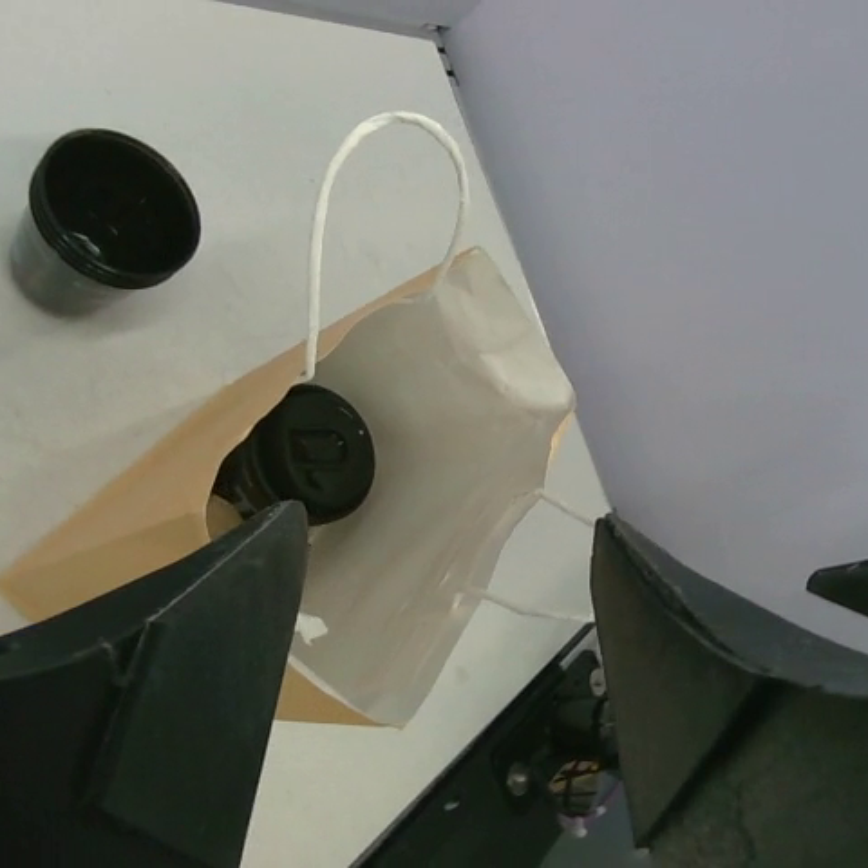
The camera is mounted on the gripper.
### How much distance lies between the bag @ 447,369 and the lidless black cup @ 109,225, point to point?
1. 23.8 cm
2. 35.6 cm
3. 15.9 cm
1

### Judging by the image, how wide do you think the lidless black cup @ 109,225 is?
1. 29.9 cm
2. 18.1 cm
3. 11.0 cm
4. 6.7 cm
3

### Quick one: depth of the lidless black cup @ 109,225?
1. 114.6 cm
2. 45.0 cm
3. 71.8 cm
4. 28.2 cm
2

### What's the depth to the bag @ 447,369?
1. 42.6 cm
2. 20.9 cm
1

